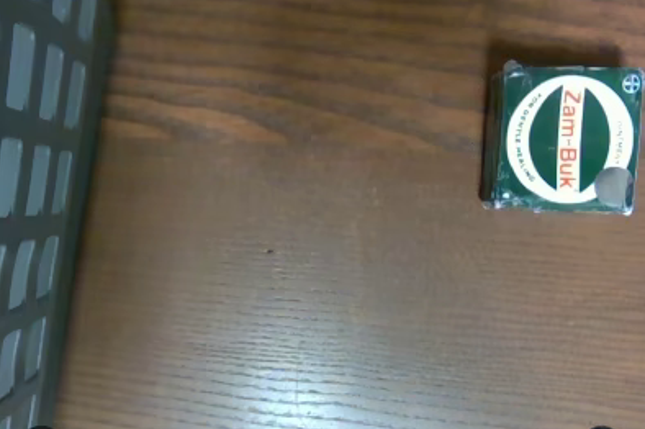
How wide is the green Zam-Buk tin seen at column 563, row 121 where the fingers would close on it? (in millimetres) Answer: around 66 millimetres
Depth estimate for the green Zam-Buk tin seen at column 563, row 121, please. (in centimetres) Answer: around 23.3 centimetres
